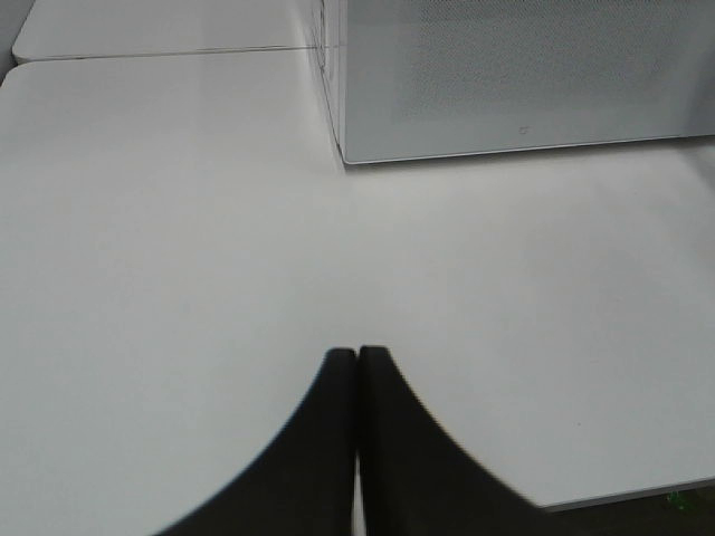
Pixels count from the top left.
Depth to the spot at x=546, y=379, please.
Approx. 15.8 in.
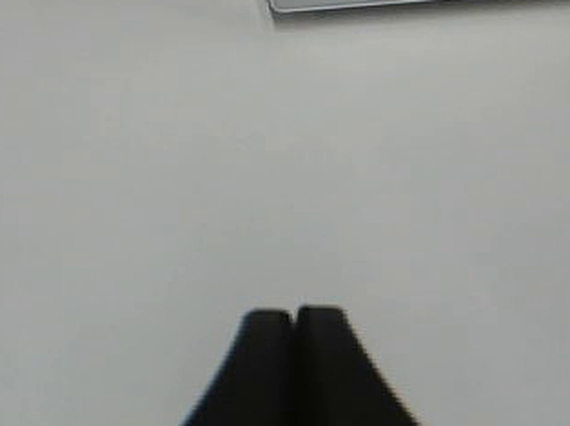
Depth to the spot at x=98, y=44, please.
Approx. 20.7 in.
